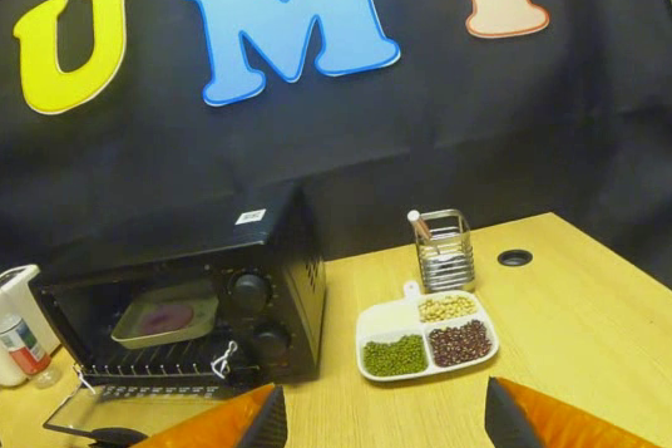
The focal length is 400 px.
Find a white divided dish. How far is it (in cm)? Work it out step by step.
Position in the image: (388, 323)
Edge pixels: (357, 339), (489, 317)
Size in pixels = √((489 − 357)² + (339 − 317)²) = 134 px
True size ≈ 15.3 cm
Distance from the camera = focal length × true size ÷ size in pixels = 400 × 15.3 ÷ 134 = 45.7 cm
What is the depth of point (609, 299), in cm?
41.1
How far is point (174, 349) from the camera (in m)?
0.399
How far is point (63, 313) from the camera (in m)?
0.362
